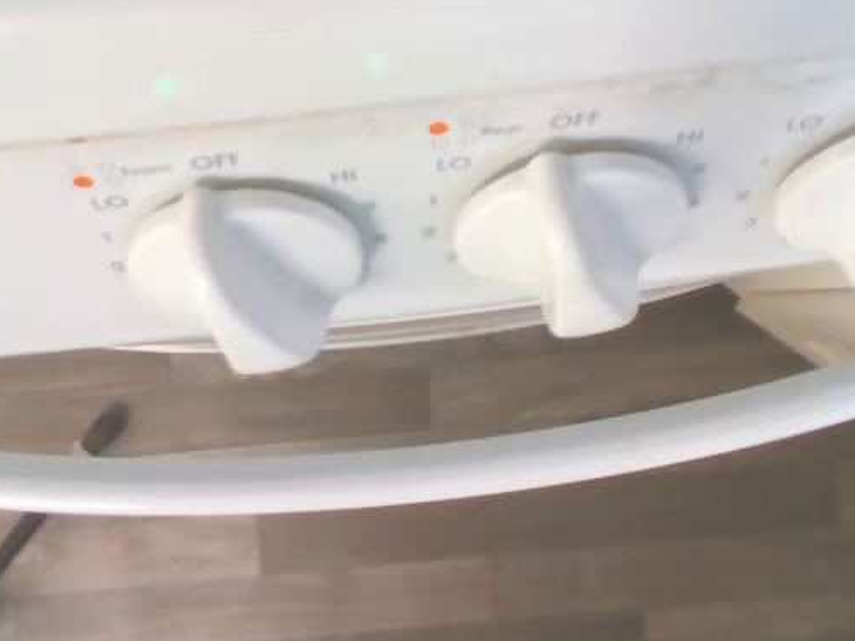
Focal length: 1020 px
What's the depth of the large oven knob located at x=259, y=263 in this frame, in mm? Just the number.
209
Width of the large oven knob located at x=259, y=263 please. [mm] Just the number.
32
